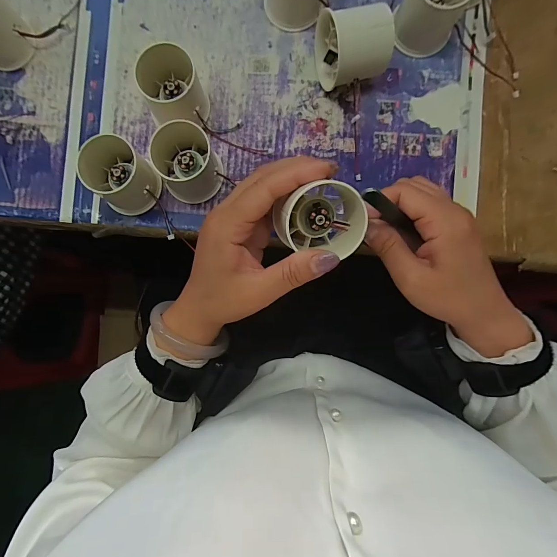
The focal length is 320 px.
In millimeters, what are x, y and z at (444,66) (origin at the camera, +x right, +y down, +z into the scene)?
(155, -198, 319)

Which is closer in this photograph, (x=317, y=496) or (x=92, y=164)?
(x=317, y=496)

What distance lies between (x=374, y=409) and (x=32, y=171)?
1.243 feet

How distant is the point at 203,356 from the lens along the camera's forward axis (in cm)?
25.6

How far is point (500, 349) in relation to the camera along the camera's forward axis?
0.758 ft

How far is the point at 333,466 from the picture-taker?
0.627ft

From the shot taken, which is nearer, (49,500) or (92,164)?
(49,500)

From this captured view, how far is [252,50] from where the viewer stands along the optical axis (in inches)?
12.53

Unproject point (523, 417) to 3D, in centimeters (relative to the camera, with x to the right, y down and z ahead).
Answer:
(18.7, 10.7, 25.0)

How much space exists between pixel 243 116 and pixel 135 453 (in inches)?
12.59

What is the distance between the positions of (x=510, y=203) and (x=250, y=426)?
0.303m

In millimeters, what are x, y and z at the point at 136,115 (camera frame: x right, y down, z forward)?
(-140, -158, 312)

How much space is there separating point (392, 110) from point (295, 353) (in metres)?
0.252

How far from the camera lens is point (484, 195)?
309mm

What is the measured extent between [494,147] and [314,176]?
0.714 feet

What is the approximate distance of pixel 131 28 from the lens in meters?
0.317

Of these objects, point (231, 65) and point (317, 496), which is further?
point (231, 65)

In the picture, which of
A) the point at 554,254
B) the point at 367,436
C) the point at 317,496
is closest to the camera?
the point at 317,496

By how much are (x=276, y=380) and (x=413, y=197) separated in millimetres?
202

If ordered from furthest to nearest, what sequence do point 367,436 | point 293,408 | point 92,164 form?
point 92,164
point 293,408
point 367,436

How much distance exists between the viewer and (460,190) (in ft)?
1.017

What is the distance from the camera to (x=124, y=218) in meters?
0.303

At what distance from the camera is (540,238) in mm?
306
